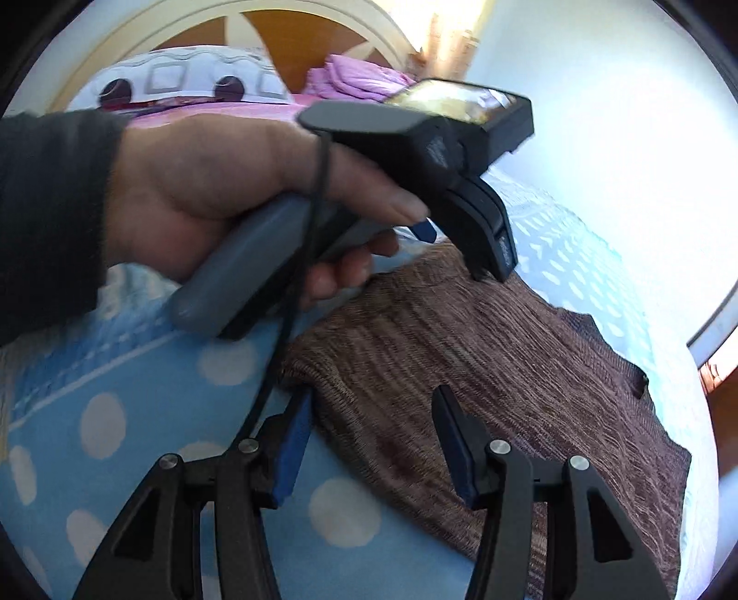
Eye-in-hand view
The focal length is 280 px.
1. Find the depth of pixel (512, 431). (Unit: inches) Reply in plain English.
Pixel (512, 431) is at a depth of 5.5 inches.
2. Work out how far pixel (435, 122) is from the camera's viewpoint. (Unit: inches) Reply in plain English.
Looking through the camera, pixel (435, 122) is about 3.1 inches away.
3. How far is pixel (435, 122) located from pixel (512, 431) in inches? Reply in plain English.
The distance of pixel (435, 122) from pixel (512, 431) is about 6.2 inches.
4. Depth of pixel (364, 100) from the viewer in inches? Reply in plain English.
The distance from the camera to pixel (364, 100) comes out to 28.7 inches.
